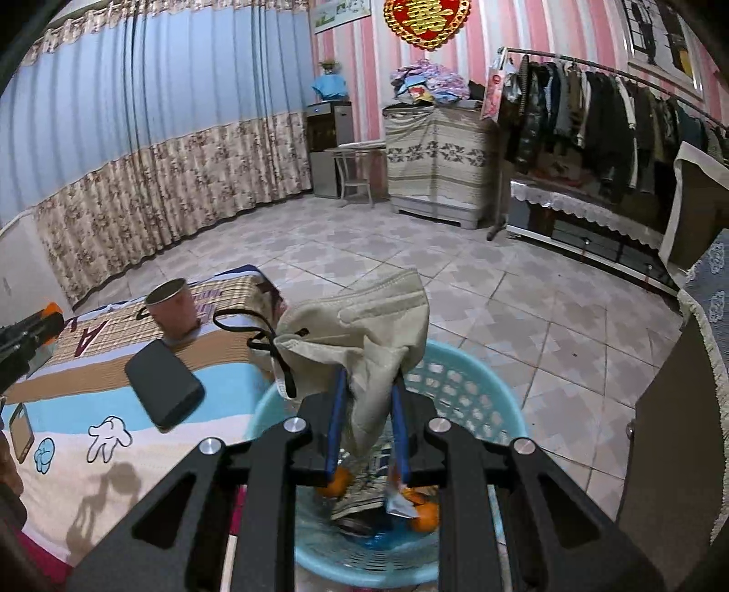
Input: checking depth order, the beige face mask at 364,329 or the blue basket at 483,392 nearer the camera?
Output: the beige face mask
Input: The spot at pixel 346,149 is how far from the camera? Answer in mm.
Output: 2252 millimeters
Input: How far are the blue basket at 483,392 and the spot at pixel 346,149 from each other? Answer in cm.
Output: 246.9 centimeters
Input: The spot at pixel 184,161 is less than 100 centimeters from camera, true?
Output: no
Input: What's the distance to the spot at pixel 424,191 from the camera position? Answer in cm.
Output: 190.7 centimeters
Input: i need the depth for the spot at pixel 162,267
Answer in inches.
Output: 68.7 inches
